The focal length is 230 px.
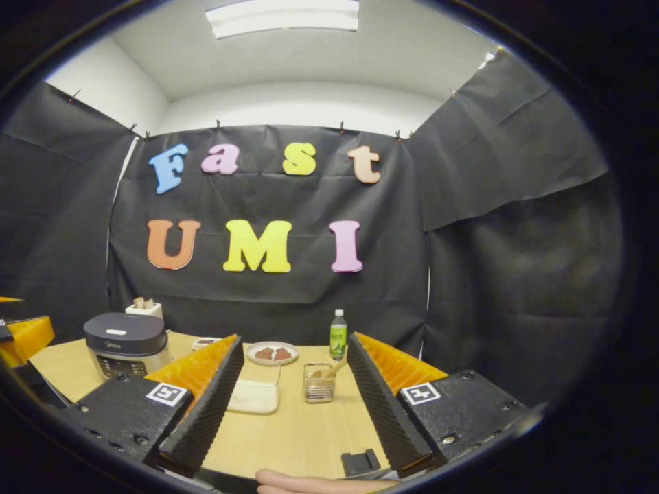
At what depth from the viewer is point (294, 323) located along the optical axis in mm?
1065

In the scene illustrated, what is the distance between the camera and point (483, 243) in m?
0.79

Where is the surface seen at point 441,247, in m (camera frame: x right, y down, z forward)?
(0.616, -0.001, 1.082)

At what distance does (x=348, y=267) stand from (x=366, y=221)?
1.012 ft

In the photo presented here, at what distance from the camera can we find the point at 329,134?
1318mm

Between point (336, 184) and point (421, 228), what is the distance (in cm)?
58.5

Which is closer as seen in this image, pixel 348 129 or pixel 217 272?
pixel 217 272

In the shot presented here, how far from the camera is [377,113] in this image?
157.2 centimetres

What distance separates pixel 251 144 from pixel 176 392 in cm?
142.9

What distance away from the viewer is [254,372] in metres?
0.58

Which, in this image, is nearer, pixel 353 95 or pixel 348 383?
pixel 348 383

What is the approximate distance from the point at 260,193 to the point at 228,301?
695 millimetres

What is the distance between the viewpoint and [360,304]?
1.13 meters

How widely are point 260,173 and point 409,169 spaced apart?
954 mm

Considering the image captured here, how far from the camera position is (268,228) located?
1.14 meters

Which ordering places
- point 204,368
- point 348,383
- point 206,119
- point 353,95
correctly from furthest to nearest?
1. point 353,95
2. point 206,119
3. point 348,383
4. point 204,368

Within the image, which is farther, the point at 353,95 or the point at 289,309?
the point at 353,95

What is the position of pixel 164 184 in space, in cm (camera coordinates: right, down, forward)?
(-91.7, -41.7, 93.3)

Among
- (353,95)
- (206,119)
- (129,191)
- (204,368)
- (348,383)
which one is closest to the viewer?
(204,368)

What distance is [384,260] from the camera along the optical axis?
46.79 inches

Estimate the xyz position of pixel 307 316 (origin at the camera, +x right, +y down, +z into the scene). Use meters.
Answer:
(-0.104, 0.411, 1.082)

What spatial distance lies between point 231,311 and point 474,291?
1.20m

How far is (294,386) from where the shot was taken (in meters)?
0.52
